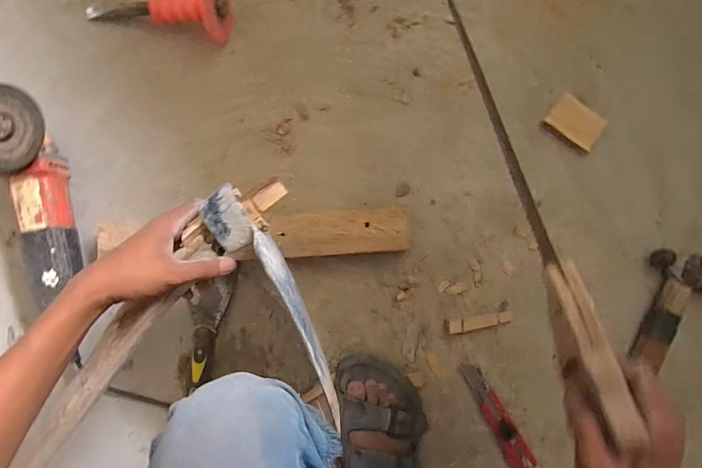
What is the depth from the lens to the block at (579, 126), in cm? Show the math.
Edges: (552, 106), (599, 140)
True size parallel to the image plane ≈ 7.9 cm
Size in the image = sqrt((599 - 552)^2 + (140 - 106)^2) = 58 px
Focal length ≈ 400 px
Distance = focal length * true size / size in the image = 400 * 7.9 / 58 = 54.5 cm
